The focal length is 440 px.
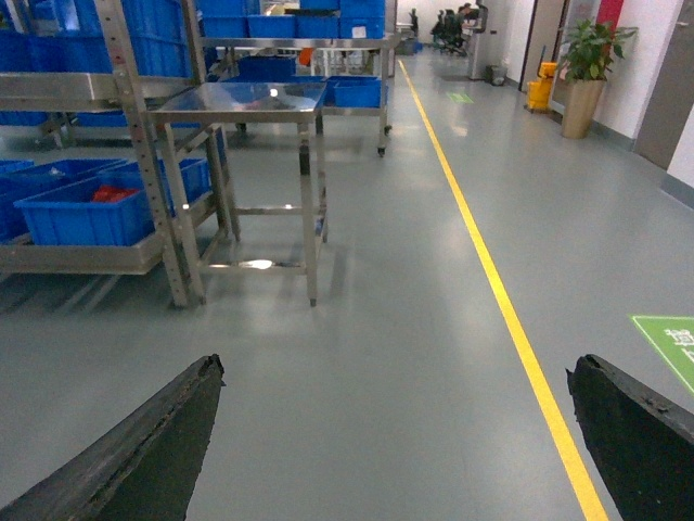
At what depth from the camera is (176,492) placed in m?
0.08

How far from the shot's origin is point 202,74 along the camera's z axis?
1.90 metres

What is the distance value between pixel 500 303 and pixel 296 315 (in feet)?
2.78

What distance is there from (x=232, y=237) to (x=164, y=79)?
0.89m

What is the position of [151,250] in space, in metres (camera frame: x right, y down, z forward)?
(-0.740, -0.071, 1.581)

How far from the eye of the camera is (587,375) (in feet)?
0.31

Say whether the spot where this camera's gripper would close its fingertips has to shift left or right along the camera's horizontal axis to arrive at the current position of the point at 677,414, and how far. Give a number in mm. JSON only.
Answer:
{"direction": "right", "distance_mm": 50}

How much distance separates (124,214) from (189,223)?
0.23 metres

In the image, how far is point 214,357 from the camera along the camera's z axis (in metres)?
0.10

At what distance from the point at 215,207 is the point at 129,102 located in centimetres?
90.1

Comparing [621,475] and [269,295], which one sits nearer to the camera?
[621,475]

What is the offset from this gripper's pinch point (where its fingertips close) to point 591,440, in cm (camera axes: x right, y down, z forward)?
(4.2, 1.4, -0.8)

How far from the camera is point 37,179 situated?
6.187 feet

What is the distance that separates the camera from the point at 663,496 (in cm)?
7.6

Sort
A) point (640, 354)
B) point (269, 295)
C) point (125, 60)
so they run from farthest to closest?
point (269, 295) > point (640, 354) > point (125, 60)

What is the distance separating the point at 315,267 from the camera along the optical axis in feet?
5.65

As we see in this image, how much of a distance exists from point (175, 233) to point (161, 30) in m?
0.80

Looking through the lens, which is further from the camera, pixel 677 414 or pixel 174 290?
pixel 174 290

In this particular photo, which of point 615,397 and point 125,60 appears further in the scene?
point 125,60

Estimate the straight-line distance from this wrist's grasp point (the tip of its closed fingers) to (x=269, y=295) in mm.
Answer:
1825

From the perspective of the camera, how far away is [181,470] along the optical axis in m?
0.08

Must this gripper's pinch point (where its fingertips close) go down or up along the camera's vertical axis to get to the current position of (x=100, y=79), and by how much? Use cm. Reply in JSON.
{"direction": "up", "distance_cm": 57.1}

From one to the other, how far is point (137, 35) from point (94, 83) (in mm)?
474

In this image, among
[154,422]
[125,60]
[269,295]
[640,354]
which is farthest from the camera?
[269,295]

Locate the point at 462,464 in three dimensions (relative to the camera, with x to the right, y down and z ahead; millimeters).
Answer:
(294, 531, 1188)

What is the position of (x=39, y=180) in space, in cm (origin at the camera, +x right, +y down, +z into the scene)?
(-137.2, -38.8, 188.7)

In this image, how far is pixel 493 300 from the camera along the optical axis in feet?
6.07
